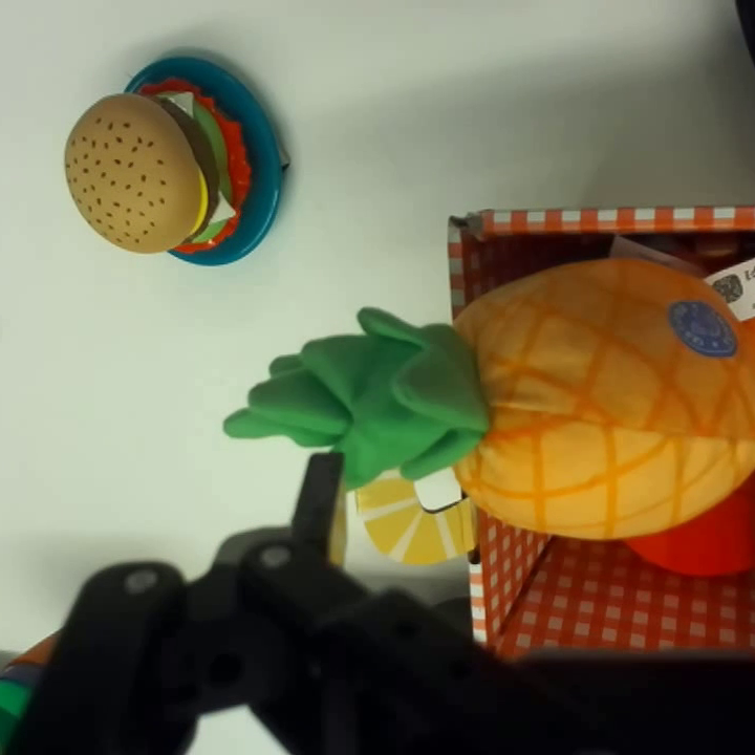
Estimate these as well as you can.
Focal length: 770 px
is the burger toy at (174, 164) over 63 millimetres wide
Yes.
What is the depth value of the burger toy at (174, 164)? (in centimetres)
Around 32.0 centimetres.
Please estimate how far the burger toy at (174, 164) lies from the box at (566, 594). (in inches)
Around 9.8 inches.
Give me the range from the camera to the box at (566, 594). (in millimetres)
Around 340 millimetres.
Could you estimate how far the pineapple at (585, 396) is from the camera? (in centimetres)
Around 19.2 centimetres.
